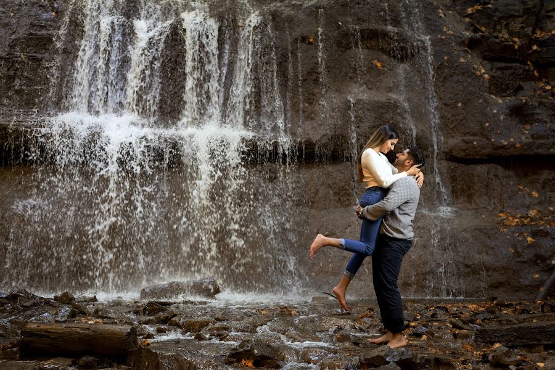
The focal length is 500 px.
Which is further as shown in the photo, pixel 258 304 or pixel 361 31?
pixel 361 31

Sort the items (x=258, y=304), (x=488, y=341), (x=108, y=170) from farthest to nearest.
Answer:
(x=108, y=170)
(x=258, y=304)
(x=488, y=341)

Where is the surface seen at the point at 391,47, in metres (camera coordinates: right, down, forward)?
(2.69, -3.26, 11.95)

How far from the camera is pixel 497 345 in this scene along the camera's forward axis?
479cm

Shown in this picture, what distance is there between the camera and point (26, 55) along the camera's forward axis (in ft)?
36.2

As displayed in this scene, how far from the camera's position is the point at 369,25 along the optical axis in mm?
12070

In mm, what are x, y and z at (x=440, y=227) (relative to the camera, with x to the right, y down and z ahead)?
(3243, 840, 10031)

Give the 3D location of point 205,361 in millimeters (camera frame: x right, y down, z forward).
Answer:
(-610, 1488, 4250)

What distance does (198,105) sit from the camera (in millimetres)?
11188

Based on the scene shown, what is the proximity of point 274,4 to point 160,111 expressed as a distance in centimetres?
412

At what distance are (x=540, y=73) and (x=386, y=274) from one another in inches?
388

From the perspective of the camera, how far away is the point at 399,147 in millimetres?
10914

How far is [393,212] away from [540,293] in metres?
5.73

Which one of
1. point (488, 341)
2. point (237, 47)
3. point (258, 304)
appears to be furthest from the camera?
point (237, 47)

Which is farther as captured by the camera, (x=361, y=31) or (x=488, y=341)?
(x=361, y=31)

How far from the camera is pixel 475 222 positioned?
33.6 ft

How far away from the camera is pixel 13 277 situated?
9094 millimetres

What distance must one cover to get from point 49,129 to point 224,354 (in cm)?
722

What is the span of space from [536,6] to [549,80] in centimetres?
234

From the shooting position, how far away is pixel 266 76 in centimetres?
1145

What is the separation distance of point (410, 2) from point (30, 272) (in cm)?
1057

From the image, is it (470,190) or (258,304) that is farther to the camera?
(470,190)

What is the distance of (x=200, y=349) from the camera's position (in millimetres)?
4664
